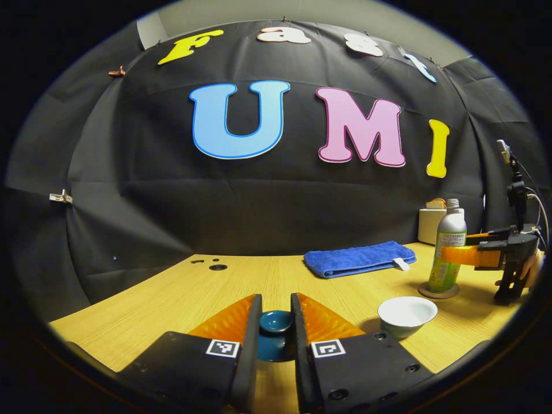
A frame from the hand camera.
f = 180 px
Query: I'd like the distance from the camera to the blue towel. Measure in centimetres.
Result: 48.4 cm
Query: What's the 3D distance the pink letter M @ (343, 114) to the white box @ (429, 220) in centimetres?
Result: 60.5 cm
